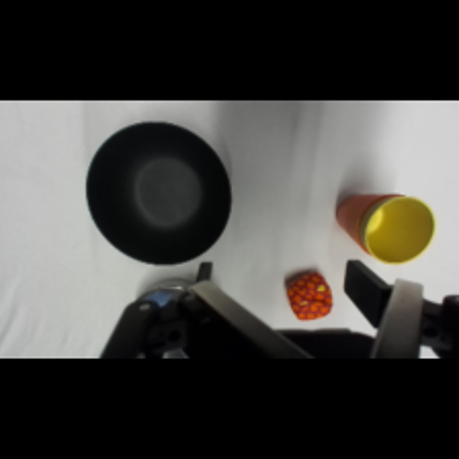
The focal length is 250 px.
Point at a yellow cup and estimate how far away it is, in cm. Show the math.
Location: (394, 230)
Edges: (398, 197), (398, 263)
Apparent span = 263 − 197 = 66 px
Real span ≈ 8.1 cm
Depth = focal length × real span / apparent span = 250 × 8.1 / 66 = 30.7 cm
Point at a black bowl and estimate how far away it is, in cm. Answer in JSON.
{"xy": [158, 193], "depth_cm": 35.9}
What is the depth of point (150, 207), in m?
0.363
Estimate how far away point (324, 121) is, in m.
0.344
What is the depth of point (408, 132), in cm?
35.0
